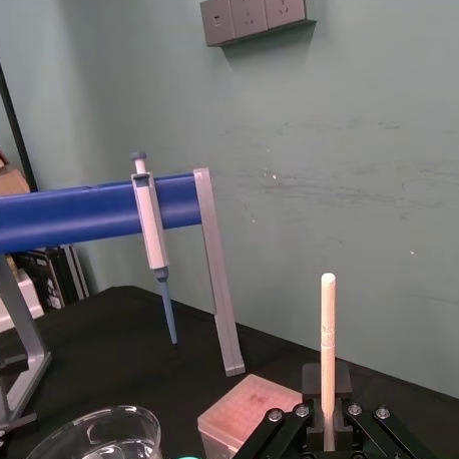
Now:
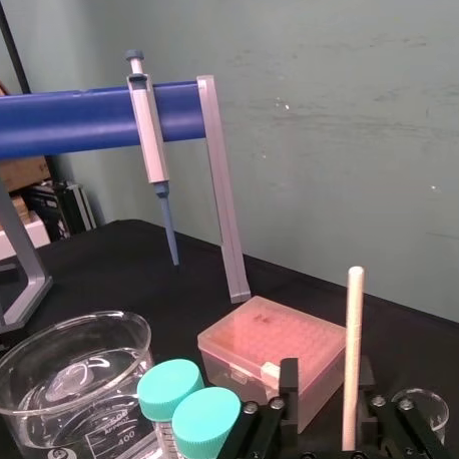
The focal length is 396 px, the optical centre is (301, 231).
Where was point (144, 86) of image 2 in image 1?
[147, 183]
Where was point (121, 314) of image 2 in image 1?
[134, 409]
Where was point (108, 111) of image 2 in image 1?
[113, 204]
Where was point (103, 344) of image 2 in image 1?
[116, 435]
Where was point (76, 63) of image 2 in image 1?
[72, 130]
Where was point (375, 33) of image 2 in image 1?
[352, 116]
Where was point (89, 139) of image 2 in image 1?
[95, 230]
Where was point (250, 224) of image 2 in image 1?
[240, 284]
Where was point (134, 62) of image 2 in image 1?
[138, 162]
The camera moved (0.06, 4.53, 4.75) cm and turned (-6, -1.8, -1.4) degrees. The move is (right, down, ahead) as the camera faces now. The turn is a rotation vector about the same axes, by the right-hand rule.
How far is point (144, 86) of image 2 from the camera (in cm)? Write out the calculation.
In image 1: (147, 183)
Lens distortion: small
Without the rotation = (147, 183) rotated by (6, 1.8, 1.4) degrees = (160, 137)
Disparity in y = 137 − 86 = 51 px
Pixels from centre = 137 − 231 = -94 px
Depth = (focal length × move down − pixels from centre × move ahead) ÷ disparity = (396 × 4.53 − (-94) × 4.75) ÷ 51 = (1793.88 − (-446.5)) ÷ 51 = 2240.38 ÷ 51 = 43.9 cm
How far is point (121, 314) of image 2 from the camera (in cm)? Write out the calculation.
In image 1: (134, 409)
Lens distortion: small
Without the rotation = (134, 409) rotated by (6, 1.8, 1.4) degrees = (151, 356)
Disparity in y = 356 − 314 = 42 px
Pixels from centre = 356 − 231 = 125 px
Depth = (focal length × move down − pixels from centre × move ahead) ÷ disparity = (396 × 4.53 − 125 × 4.75) ÷ 42 = (1793.88 − 593.75) ÷ 42 = 1200.13 ÷ 42 = 28.6 cm
